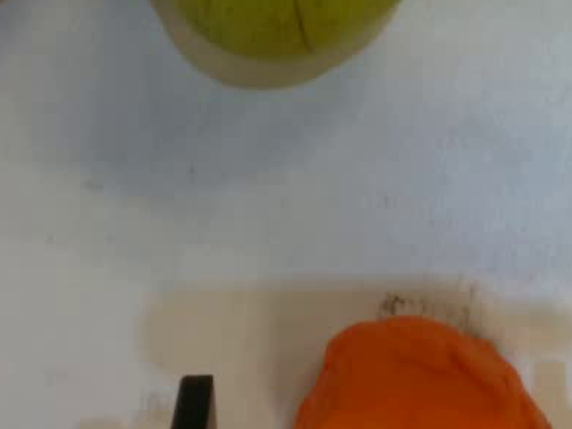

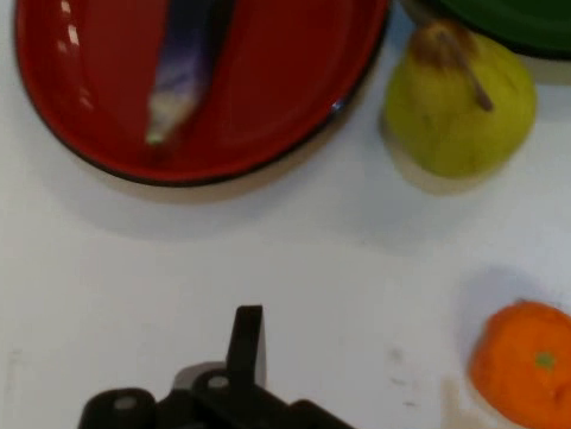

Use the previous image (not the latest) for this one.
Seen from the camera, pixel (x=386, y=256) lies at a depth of 24.6 centimetres.
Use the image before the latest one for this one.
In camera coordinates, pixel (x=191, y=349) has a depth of 25.1 centimetres.
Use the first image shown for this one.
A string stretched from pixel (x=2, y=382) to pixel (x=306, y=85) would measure 12.3 centimetres.
